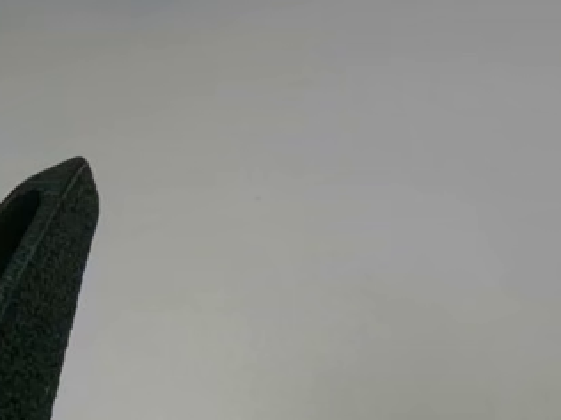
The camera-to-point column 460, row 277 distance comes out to 286mm.
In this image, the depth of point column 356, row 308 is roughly 283mm.
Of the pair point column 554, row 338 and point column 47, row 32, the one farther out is point column 47, row 32.
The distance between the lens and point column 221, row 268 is 306mm.
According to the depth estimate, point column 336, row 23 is 424mm from the camera.
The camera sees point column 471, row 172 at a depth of 327mm.
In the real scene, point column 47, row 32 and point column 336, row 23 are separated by 145mm, point to point.
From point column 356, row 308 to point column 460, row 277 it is 37mm.
